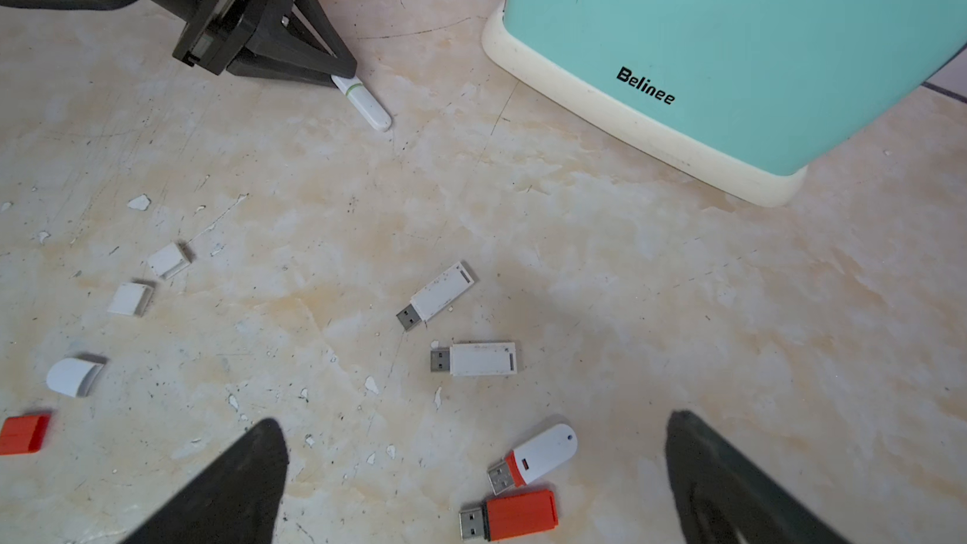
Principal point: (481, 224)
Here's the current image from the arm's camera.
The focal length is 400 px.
[request] Could you estimate how far the orange collar is from the gripper's fingertips in each direction? Please give signed x, y, z in cm, where the axes are x right, y down, z forward.
[reply] (2.3, 8.6, 12.9)
[request] Position of the white usb drive w.r.t. the fingertips, camera axes x right, y down, z forward, in cm.
[reply] (-8.9, -13.1, 21.8)
